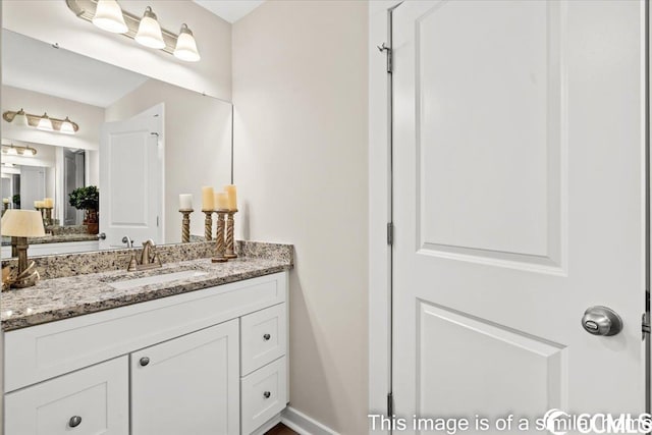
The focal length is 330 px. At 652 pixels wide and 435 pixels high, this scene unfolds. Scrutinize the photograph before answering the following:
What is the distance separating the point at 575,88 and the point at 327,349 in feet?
4.73

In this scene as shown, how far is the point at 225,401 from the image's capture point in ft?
4.83

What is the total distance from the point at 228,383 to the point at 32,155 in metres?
1.35

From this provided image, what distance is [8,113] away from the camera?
1369mm

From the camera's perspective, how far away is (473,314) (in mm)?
1057

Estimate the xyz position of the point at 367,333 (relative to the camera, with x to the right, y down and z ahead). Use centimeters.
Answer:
(19, 53, 149)

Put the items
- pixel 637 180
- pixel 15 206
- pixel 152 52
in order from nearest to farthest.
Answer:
1. pixel 637 180
2. pixel 15 206
3. pixel 152 52

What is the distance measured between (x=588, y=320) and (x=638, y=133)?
17.6 inches

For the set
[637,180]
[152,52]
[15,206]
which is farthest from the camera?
[152,52]

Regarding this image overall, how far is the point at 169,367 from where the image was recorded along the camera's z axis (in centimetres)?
129

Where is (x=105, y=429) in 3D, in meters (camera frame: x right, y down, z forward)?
(-0.75, 0.72, 1.11)

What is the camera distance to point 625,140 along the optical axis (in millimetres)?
759

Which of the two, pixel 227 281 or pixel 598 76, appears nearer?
pixel 598 76

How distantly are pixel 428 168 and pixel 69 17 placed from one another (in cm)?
177

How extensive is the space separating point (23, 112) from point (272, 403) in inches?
70.0

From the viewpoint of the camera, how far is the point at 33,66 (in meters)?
1.44

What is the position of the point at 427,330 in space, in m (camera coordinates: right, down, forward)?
(0.37, 0.42, 1.21)

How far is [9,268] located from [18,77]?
82 centimetres

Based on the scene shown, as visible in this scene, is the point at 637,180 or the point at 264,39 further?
the point at 264,39

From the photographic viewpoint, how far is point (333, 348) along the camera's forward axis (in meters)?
1.64

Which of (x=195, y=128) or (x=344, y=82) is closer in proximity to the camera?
(x=344, y=82)

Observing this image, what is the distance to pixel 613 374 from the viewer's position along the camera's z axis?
2.56 feet

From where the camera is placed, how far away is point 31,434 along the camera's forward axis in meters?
0.96
